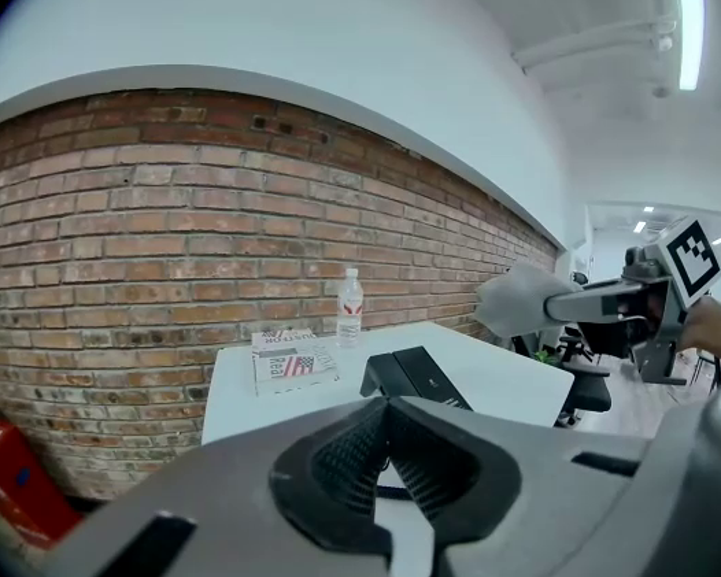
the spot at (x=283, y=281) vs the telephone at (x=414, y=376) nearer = telephone at (x=414, y=376)
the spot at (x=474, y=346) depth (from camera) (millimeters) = 627
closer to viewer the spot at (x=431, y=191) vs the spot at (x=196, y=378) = spot at (x=196, y=378)
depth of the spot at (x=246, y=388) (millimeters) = 362
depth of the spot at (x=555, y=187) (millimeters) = 1342
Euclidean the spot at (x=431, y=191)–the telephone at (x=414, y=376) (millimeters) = 775
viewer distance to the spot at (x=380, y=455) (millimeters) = 90
